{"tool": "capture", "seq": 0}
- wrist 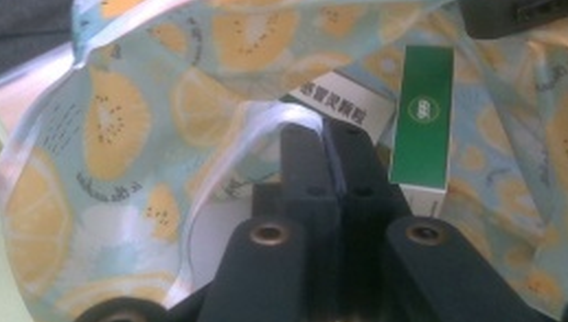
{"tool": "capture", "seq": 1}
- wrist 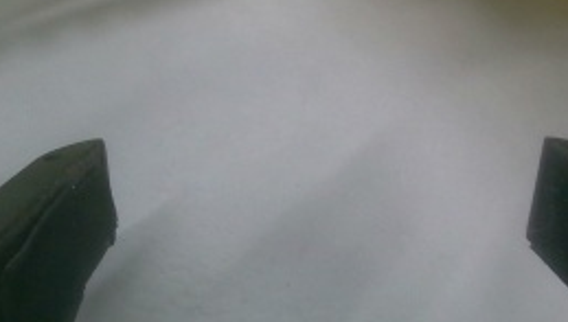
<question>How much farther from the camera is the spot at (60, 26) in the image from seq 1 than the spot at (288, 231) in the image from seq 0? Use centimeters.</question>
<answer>7.3 centimetres</answer>
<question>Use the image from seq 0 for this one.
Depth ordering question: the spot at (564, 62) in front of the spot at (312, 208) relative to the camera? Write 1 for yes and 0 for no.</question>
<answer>0</answer>
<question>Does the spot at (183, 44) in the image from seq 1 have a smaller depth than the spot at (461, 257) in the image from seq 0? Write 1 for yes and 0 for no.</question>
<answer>0</answer>
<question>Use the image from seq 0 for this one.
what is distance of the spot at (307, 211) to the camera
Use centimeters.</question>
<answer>7.7 centimetres</answer>
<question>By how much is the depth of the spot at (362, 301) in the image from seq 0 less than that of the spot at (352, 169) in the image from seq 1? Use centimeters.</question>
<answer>6.2 centimetres</answer>
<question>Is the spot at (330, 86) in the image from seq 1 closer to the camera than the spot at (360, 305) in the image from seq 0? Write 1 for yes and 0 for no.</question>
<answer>0</answer>
